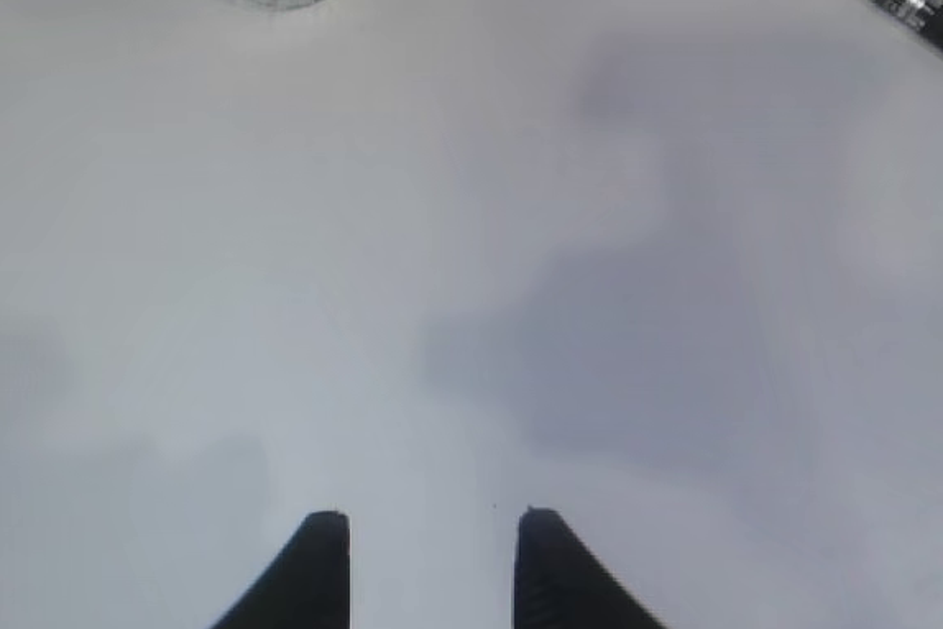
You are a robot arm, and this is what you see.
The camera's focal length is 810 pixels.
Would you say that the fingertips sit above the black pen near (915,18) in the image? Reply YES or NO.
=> NO.
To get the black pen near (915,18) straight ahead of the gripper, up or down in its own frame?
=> Up.
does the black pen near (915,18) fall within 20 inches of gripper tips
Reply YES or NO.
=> YES.
